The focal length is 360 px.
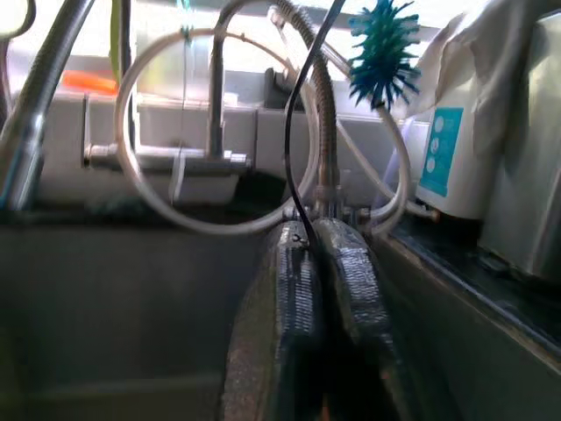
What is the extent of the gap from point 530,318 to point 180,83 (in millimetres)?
402

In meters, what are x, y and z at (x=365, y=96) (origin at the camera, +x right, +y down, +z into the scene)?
(0.069, -0.095, 0.294)

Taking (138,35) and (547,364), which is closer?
(547,364)

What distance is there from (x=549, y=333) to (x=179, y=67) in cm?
41.6

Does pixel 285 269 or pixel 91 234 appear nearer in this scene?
pixel 285 269

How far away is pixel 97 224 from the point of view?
0.378 m

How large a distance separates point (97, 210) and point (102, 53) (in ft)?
0.635

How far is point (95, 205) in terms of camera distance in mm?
388

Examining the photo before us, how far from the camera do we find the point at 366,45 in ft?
0.930

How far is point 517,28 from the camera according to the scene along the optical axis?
0.341m

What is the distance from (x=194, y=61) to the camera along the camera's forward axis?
1.273 ft

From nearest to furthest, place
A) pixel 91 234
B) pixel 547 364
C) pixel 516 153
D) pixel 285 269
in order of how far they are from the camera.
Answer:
pixel 285 269 < pixel 547 364 < pixel 516 153 < pixel 91 234

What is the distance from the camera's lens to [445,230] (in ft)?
1.416

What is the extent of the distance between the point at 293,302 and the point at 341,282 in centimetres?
1.0

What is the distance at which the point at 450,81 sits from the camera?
0.396 metres

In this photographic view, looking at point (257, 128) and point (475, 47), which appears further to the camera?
point (257, 128)

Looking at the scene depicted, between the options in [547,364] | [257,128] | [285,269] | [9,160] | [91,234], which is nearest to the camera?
[285,269]

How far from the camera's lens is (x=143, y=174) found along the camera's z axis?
14.99 inches

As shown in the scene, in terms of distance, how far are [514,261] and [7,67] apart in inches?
21.95

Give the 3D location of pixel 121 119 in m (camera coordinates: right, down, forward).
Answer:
(-0.169, -0.093, 0.361)

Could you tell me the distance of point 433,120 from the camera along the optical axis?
1.437 ft

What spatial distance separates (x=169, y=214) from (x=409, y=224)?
292mm

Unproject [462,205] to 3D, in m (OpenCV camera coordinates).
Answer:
(0.202, -0.003, 0.391)
